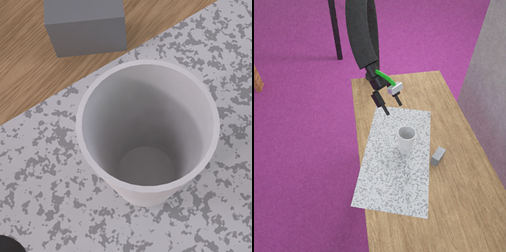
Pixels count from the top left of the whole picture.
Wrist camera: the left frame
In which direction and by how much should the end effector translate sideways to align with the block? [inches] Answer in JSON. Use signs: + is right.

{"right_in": -2.1}

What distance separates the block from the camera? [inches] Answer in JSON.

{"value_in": 11.1}

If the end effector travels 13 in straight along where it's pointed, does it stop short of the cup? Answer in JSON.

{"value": false}

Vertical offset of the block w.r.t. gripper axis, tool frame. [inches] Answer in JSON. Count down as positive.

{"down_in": -0.9}

